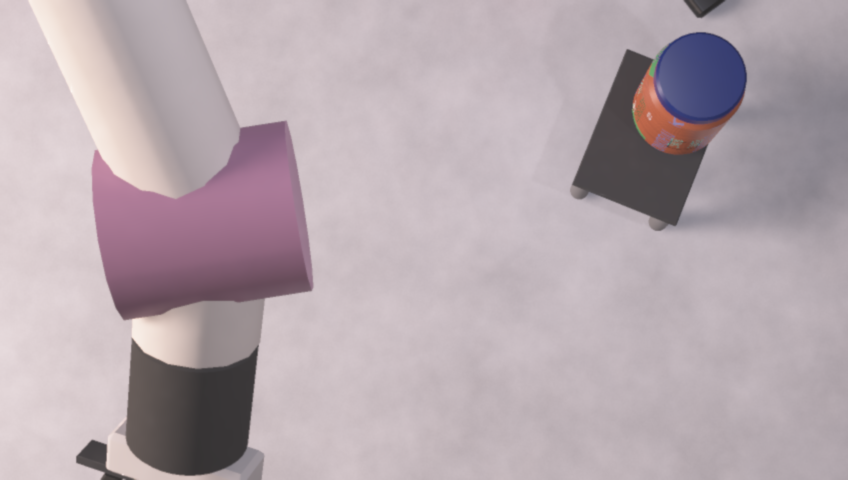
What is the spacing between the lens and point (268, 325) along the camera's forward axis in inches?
49.79

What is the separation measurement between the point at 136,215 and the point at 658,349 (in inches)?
21.87

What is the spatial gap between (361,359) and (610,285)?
199 millimetres

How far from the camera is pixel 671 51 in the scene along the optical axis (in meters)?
1.101

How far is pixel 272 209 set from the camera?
81.8cm

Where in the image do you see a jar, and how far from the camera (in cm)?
[689,93], 109.7 cm

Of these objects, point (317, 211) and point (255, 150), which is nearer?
point (255, 150)

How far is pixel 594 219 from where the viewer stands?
50.19 inches

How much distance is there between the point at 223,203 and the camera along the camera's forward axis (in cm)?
81.9

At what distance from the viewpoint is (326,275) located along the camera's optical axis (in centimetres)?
127.0

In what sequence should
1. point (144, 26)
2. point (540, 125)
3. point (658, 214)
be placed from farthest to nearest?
1. point (540, 125)
2. point (658, 214)
3. point (144, 26)

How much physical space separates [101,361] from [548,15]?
43.8 centimetres

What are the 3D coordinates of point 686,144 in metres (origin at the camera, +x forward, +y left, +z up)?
(1.163, -0.185, 0.067)

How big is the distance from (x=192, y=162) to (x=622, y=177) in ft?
1.535

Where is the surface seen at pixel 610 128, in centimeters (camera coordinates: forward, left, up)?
(120.9, -13.7, 8.2)

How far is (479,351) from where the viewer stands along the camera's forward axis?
1.261 metres

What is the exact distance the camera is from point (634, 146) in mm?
1207
